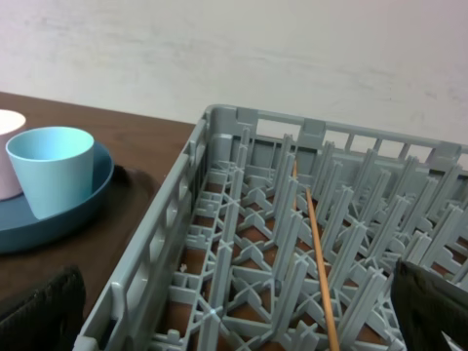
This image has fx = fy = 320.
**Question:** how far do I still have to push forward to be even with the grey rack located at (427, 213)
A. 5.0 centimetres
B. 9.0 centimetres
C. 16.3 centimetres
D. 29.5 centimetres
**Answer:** D.

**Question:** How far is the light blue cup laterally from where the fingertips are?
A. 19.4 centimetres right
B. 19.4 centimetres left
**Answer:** B.

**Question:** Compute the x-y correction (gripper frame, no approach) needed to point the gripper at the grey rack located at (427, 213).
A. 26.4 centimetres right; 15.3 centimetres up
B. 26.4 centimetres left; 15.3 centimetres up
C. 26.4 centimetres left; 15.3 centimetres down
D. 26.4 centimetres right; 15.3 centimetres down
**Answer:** D.

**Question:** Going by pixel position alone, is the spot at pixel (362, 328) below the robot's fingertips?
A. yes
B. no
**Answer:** A.

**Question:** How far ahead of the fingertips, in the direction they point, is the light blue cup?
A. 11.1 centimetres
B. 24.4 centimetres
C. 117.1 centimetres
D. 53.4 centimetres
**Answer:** B.

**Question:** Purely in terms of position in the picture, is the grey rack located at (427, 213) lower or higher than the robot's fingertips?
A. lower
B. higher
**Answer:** B.

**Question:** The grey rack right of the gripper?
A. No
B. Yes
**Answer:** B.

